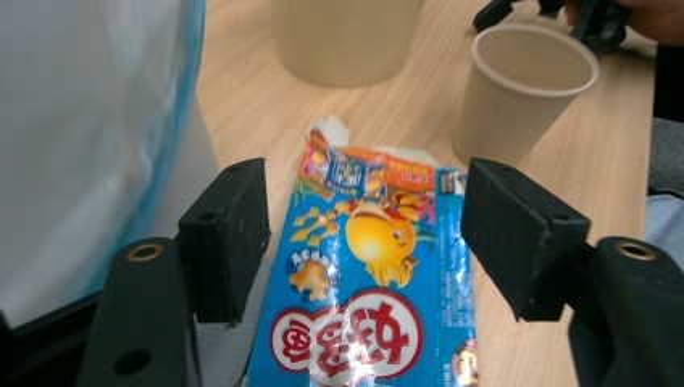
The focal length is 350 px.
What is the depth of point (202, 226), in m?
0.073
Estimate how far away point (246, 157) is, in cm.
26.6
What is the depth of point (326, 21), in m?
0.267
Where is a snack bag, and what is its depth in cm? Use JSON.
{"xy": [367, 324], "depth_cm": 17.5}
